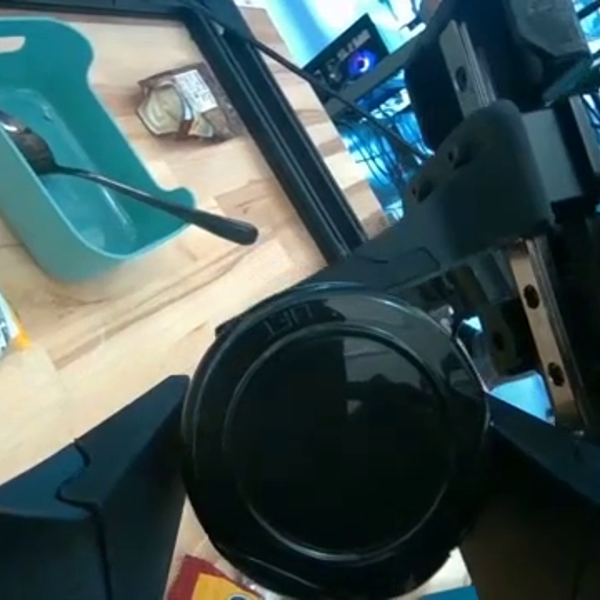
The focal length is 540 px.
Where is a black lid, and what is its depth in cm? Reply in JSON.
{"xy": [337, 409], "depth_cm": 7.8}
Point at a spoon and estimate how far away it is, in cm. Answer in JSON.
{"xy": [225, 227], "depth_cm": 34.6}
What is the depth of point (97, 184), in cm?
38.3
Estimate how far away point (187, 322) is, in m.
0.400
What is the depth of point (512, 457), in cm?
7.4
